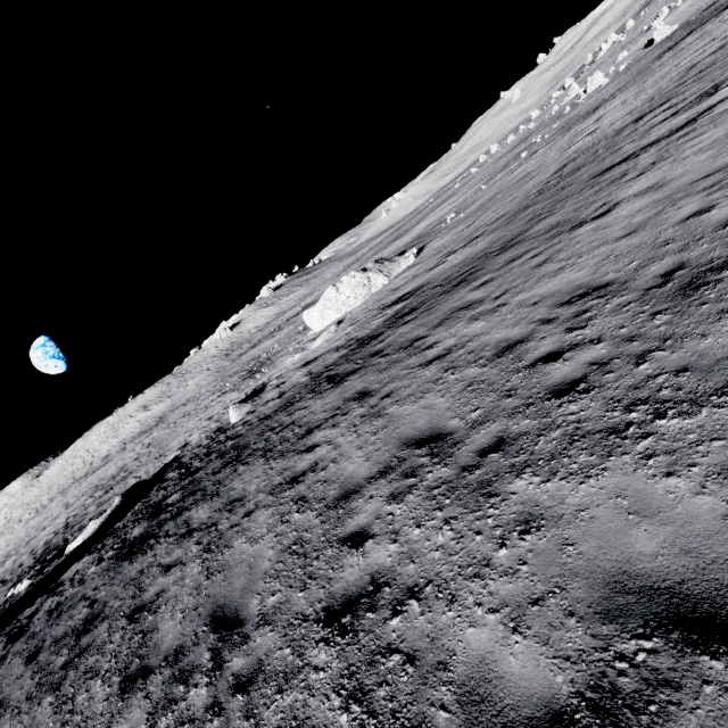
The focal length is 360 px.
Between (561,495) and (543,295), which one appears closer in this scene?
(561,495)

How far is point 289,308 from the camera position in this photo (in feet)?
239

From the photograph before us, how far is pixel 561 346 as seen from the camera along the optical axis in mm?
5988

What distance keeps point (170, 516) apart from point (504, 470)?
37.2 ft

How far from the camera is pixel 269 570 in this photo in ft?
19.4

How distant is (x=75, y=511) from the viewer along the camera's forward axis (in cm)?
3403

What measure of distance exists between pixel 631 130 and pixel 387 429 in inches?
645

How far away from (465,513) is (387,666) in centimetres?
171

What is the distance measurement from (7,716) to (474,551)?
995cm

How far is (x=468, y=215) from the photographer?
27672mm

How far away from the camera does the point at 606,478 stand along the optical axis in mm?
3545

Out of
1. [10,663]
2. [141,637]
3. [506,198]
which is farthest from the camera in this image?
[506,198]

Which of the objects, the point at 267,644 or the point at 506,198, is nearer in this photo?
the point at 267,644

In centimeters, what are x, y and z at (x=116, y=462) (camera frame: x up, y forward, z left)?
(-1229, 4547, 3090)

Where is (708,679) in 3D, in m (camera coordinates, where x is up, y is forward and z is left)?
(-1.84, 2.12, -2.01)

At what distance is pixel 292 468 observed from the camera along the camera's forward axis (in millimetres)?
8828

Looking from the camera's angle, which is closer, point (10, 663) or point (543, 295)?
point (543, 295)

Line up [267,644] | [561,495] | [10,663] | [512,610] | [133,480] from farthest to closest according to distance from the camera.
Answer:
[133,480], [10,663], [267,644], [561,495], [512,610]

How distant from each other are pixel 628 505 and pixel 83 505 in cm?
4295

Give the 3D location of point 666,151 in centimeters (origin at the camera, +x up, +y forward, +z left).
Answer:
(602, 1033, -857)

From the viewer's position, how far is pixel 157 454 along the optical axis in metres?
29.4

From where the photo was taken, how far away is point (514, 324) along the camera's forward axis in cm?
771

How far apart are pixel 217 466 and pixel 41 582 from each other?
1014 centimetres
